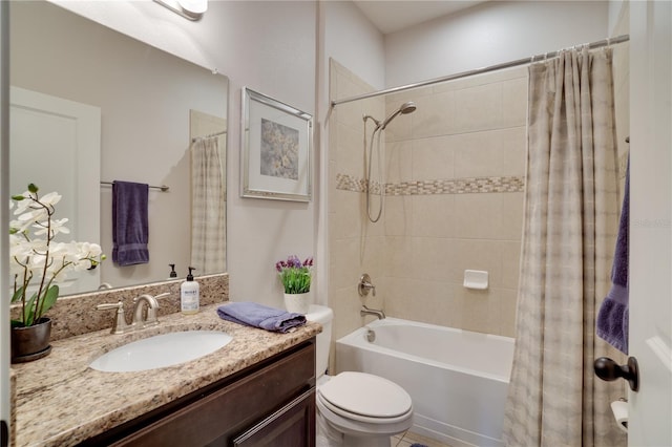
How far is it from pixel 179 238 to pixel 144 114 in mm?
483

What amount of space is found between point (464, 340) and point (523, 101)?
5.80 ft

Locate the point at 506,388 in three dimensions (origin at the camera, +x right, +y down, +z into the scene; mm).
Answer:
(918, 890, 1773)

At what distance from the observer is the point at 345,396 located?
5.07 ft

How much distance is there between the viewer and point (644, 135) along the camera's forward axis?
0.62 metres

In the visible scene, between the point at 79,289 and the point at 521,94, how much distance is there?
2701 mm

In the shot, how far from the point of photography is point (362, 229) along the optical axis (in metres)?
2.53

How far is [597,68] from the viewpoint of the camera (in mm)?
1564

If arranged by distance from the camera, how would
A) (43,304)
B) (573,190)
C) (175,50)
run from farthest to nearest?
(573,190) > (175,50) > (43,304)

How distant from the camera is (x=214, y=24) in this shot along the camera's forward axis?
1435mm

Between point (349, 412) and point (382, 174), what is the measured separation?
1892 mm

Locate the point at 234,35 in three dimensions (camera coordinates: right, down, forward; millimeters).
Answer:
(-471, -876, 1531)

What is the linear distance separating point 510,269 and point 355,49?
6.48 feet

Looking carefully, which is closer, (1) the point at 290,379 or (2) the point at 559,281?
(1) the point at 290,379

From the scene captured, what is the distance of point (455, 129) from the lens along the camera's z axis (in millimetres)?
2537

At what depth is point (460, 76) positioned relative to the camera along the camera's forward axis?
1929 mm

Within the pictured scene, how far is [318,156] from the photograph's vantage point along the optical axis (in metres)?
2.12

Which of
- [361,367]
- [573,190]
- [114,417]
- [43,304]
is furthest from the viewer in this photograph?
[361,367]

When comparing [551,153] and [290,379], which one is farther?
[551,153]

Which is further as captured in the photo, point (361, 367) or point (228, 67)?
point (361, 367)

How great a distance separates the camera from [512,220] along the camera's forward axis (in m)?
2.34

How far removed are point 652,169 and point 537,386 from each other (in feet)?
4.64

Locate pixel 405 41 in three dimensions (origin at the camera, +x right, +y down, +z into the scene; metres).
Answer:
(0.60, -1.55, 2.81)
